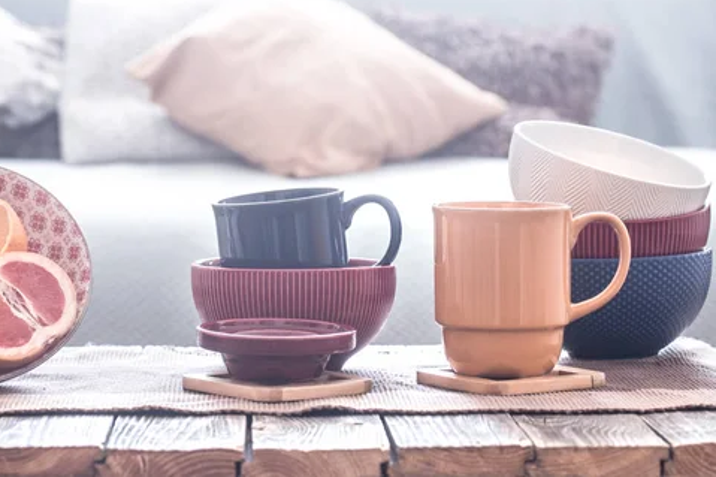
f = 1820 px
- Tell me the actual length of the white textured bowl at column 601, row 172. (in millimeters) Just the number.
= 151
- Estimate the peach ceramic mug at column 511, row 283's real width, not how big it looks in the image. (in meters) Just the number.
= 0.130
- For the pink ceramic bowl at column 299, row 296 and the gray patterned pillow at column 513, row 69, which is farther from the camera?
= gray patterned pillow
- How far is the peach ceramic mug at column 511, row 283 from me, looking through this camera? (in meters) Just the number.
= 1.226
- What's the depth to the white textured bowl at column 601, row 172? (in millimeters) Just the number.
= 1335
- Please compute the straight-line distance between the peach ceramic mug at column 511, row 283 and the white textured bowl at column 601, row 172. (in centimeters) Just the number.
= 15.5
